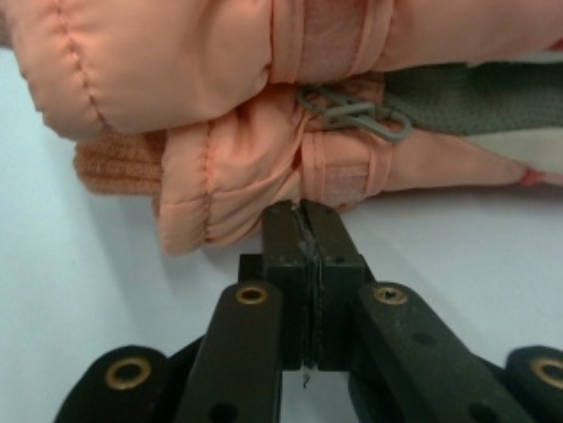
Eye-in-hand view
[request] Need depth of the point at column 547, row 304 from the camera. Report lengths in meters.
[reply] 0.107 m
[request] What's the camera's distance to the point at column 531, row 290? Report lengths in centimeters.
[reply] 10.9 cm
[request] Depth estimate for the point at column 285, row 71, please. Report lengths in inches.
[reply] 3.6 in
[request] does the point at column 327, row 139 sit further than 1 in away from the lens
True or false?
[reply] true
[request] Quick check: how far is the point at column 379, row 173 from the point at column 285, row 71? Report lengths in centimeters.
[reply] 3.3 cm
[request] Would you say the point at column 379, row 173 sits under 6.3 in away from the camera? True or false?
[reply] true
